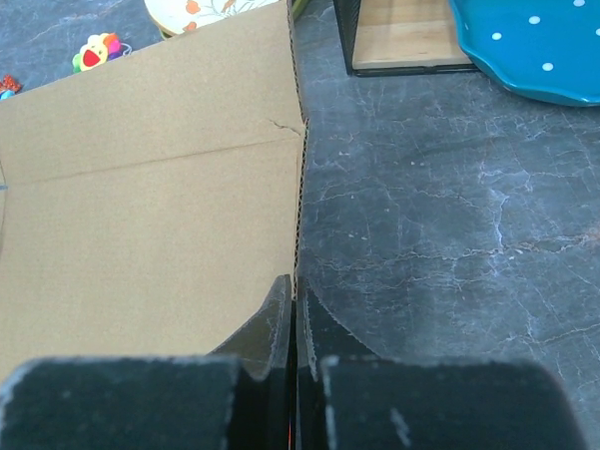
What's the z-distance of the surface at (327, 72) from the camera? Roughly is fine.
37 cm
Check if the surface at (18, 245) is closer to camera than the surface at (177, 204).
no
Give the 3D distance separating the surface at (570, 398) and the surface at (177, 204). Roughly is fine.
26 cm
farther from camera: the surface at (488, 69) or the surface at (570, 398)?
the surface at (488, 69)
